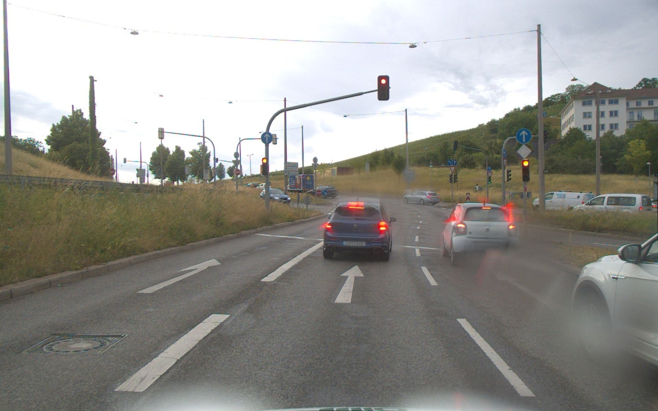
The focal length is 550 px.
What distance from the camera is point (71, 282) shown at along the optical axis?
9.73 metres

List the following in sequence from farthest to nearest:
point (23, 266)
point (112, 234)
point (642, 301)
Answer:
point (112, 234) > point (23, 266) > point (642, 301)

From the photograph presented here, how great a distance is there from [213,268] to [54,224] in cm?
323

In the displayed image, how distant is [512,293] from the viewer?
9523mm

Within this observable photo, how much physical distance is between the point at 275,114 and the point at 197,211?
9377mm

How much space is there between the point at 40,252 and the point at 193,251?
5677 millimetres

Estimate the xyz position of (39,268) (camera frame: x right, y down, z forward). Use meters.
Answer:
(-5.10, 1.09, 9.56)

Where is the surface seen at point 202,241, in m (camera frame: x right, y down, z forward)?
(-4.03, 1.15, 16.91)

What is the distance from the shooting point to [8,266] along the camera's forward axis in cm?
916

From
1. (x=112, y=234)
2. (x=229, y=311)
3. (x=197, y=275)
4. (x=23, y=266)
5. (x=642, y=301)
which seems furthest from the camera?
(x=112, y=234)

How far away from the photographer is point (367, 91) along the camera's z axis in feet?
83.2

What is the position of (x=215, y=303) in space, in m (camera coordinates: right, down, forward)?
(-1.72, 1.40, 8.02)

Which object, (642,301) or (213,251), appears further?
(213,251)

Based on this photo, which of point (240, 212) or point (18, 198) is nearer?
point (18, 198)

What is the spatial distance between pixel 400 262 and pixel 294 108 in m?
14.6

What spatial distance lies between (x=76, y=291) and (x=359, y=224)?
7044 mm

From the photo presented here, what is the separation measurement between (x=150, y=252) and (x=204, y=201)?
5.99m

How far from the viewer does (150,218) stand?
15.3 metres

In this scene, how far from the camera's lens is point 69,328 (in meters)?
6.47

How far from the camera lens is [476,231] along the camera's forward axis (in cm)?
1340

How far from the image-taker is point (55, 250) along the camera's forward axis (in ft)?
32.4

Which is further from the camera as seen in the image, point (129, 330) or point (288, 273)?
point (288, 273)

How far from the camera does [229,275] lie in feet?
37.0
